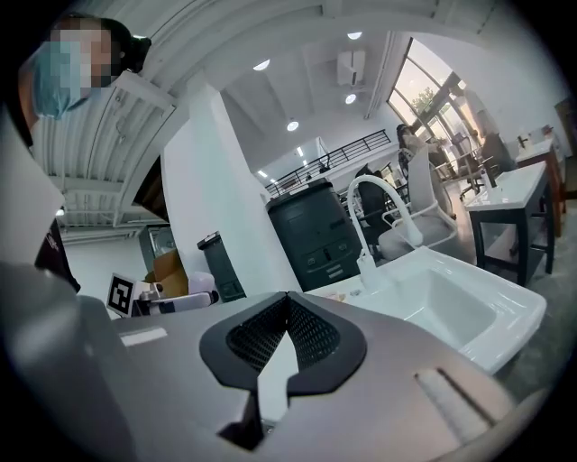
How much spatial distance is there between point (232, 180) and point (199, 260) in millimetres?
929

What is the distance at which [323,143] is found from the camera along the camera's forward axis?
562.1 centimetres

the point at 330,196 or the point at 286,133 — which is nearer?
the point at 330,196

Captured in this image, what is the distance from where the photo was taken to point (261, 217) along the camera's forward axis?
757 millimetres

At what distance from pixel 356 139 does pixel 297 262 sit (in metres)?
7.030

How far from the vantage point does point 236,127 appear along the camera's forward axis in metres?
4.392

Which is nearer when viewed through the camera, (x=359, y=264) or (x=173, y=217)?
(x=359, y=264)

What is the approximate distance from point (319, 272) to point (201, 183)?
36.36 inches

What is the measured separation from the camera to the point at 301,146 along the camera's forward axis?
5.726 metres

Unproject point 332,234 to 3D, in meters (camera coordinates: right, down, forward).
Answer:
(0.286, 0.054, 0.875)

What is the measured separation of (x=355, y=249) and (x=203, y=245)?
1.217 metres

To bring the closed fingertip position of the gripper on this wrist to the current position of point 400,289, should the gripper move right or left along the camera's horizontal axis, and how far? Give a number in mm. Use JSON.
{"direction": "right", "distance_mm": 375}

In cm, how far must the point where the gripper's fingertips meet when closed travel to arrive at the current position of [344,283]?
48.0

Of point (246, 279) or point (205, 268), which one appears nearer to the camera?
point (246, 279)

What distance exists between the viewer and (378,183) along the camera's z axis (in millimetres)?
249

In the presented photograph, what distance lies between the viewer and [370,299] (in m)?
0.381

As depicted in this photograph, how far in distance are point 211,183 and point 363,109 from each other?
7206 millimetres

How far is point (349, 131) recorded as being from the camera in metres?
5.177

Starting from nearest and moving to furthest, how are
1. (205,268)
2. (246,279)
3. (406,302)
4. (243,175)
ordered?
(406,302) < (246,279) < (243,175) < (205,268)

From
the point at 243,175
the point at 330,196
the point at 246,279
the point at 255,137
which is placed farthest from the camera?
the point at 255,137

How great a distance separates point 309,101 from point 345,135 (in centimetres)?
227.0

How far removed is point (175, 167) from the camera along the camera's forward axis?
1.180 meters

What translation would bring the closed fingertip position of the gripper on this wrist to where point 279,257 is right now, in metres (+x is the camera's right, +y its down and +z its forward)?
(-0.046, 0.127, 0.653)

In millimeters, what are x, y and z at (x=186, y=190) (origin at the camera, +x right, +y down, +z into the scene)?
(-1047, -358, 1160)

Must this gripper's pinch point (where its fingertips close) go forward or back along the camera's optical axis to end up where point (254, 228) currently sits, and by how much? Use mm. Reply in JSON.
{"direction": "forward", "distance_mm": 531}

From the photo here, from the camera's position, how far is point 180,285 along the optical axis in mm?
1105

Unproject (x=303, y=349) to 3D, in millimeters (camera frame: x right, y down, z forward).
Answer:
(10, 88, 76)
